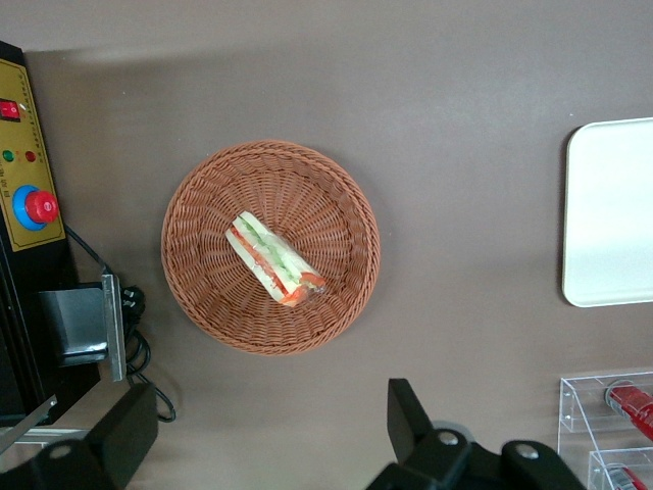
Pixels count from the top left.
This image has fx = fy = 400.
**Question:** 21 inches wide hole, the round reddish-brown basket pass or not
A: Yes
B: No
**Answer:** A

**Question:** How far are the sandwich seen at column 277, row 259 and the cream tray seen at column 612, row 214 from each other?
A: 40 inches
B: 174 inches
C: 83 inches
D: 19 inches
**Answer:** D

